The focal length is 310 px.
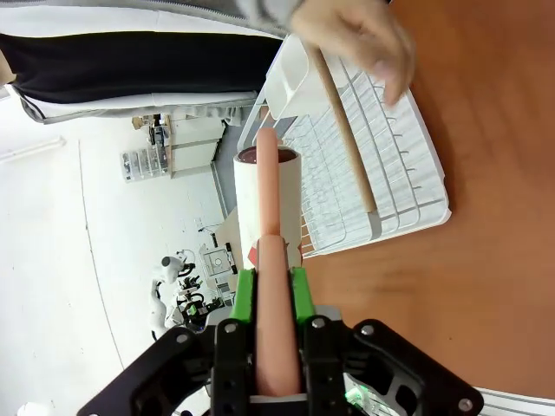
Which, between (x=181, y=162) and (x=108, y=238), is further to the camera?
(x=181, y=162)

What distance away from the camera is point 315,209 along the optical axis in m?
0.747

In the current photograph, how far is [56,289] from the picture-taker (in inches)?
173.06

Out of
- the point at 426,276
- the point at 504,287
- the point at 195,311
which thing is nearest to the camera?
the point at 504,287

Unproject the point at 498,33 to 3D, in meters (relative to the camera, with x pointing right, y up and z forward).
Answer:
(0.251, 0.206, 0.252)

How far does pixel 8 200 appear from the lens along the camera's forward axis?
4.251 m

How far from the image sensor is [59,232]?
4.611m

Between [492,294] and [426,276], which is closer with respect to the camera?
[492,294]

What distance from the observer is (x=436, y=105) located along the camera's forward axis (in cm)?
37.2

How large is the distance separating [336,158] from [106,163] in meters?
5.732

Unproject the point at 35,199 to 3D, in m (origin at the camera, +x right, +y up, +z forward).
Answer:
(-4.391, 0.251, 4.516)

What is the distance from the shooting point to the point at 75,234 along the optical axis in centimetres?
473.5

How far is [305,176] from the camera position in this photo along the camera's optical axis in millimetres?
761

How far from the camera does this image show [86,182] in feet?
16.376

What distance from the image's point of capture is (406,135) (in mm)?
428

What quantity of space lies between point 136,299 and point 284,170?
5565 mm

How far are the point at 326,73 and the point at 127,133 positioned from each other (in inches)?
240.17

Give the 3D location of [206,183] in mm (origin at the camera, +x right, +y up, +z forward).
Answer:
(-1374, 586, 5960)

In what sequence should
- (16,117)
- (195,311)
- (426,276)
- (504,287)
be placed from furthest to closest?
(16,117) > (195,311) > (426,276) > (504,287)

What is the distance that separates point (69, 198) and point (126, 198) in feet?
3.581

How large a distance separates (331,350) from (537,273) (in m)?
0.336

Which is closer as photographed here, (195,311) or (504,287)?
(504,287)

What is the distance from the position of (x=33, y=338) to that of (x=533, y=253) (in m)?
6.267
